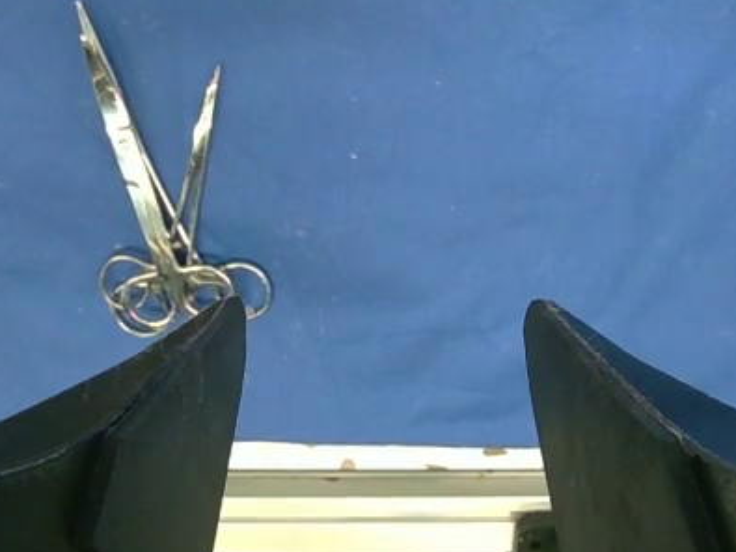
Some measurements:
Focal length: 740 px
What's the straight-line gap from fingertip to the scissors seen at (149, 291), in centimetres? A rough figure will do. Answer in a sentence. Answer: The separation between the fingertips and the scissors seen at (149, 291) measures 23 cm.
